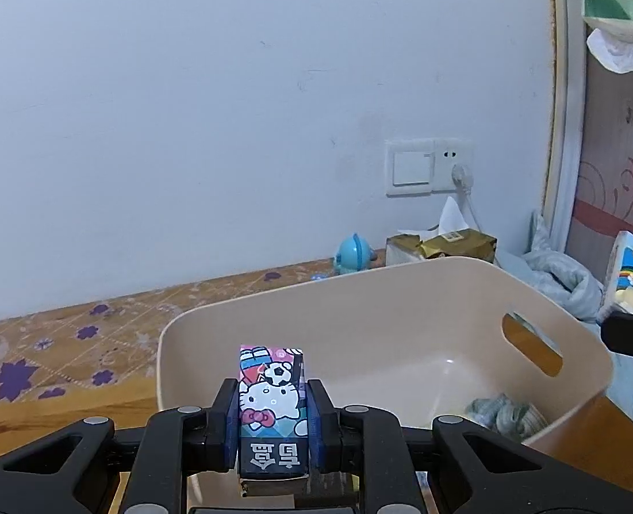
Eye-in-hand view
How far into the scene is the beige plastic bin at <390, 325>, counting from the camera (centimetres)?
Approx. 39.4 centimetres
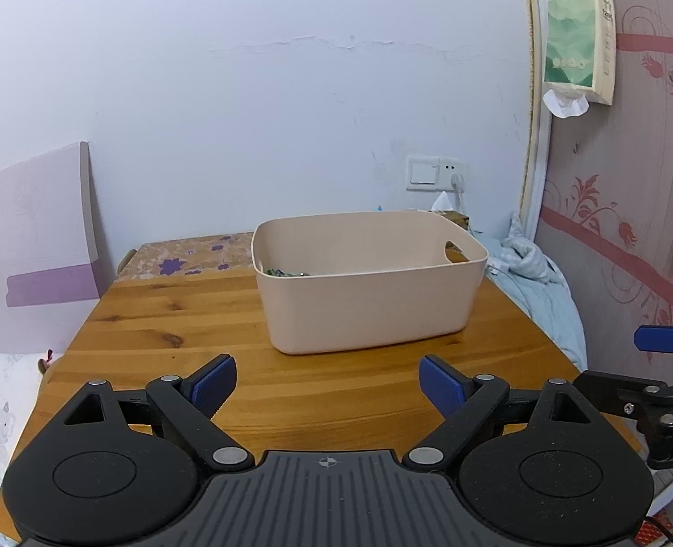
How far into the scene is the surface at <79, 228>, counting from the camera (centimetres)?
Approx. 60.5 centimetres
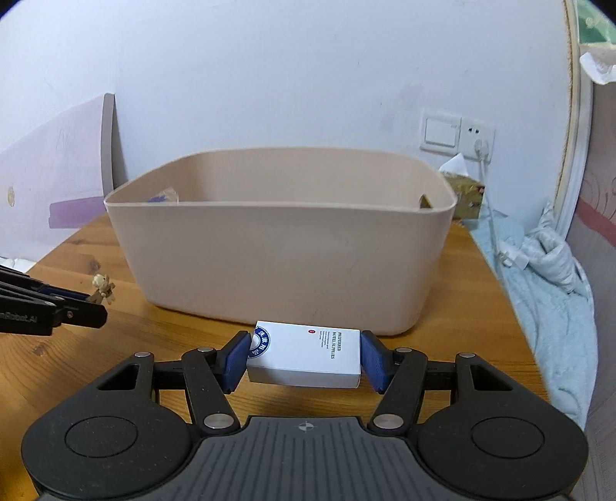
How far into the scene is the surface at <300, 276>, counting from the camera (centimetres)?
Approx. 19.4 centimetres
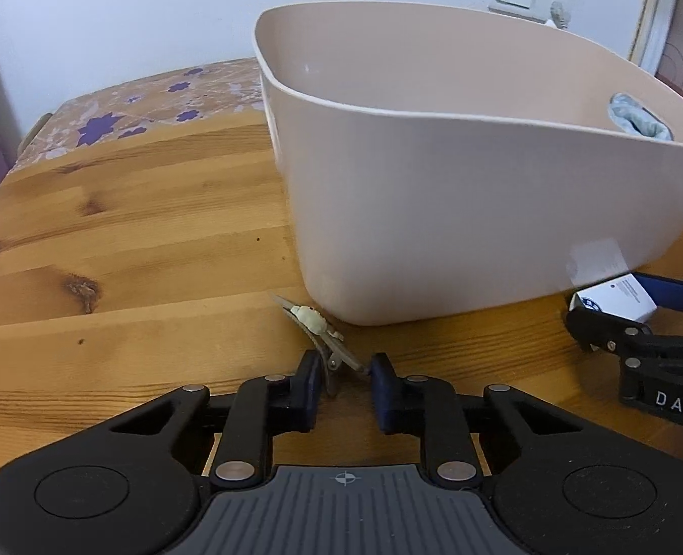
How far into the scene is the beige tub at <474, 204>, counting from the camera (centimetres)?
Approx. 11.3 centimetres
